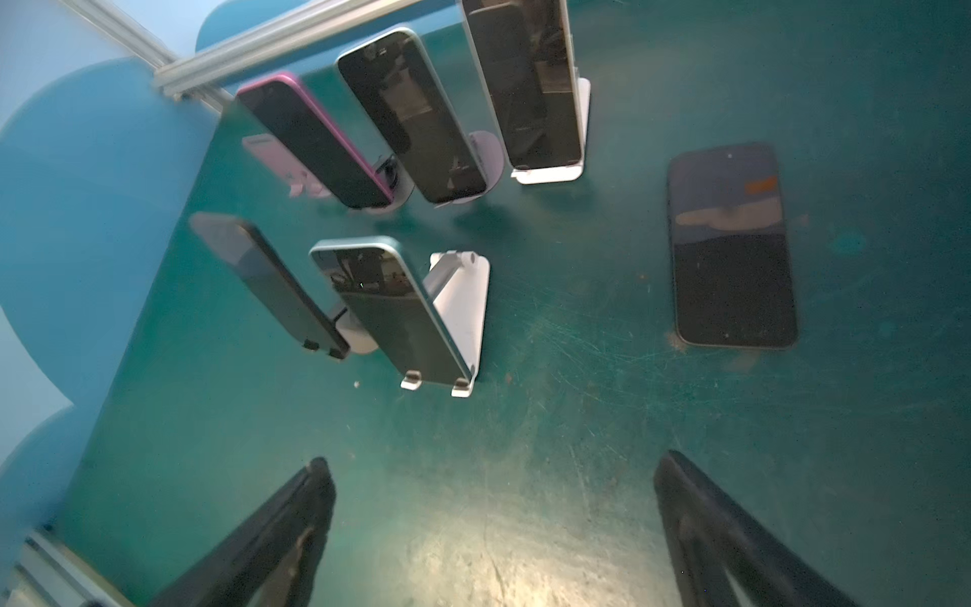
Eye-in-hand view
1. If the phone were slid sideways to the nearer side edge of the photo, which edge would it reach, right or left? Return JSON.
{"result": "right"}
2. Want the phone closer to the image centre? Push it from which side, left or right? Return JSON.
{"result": "right"}
